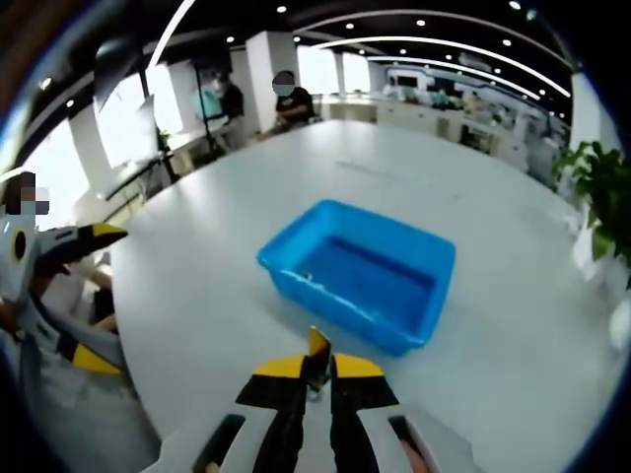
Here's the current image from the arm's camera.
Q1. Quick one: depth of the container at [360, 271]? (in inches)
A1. 9.4 in.

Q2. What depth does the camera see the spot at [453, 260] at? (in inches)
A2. Approximately 6.7 in.

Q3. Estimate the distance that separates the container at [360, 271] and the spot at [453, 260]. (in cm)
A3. Approximately 10.6 cm.

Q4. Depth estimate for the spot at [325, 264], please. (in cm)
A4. Estimated at 25.1 cm.

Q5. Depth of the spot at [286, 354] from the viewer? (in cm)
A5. 17.7 cm.

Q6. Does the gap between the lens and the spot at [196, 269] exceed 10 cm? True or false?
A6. True.

